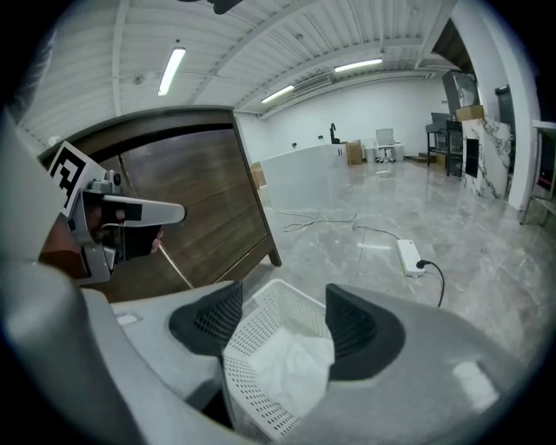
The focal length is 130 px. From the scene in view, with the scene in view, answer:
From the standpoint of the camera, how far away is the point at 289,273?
626 mm

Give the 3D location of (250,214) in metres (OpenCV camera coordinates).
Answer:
(-0.126, -0.018, 0.515)

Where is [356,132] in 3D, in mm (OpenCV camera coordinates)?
(2399, -2782, 3468)

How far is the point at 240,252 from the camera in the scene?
0.473m

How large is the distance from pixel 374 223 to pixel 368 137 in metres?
4.227

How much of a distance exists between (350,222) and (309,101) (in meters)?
5.023

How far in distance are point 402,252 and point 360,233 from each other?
28.7 cm

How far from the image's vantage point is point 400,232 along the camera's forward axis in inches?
24.64

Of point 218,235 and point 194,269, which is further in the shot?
point 218,235

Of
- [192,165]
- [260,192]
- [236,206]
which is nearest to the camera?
[192,165]

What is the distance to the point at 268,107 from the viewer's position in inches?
169.57

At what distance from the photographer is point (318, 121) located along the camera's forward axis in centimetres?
390.8

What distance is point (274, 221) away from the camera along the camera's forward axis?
1.254 m

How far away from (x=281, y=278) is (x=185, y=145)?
2.141 ft

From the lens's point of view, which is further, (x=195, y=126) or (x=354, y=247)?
(x=354, y=247)

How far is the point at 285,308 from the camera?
357mm

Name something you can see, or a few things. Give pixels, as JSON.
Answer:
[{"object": "towel", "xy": [286, 369]}, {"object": "basket", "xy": [253, 348]}]

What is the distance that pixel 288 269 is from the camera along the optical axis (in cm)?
64.8
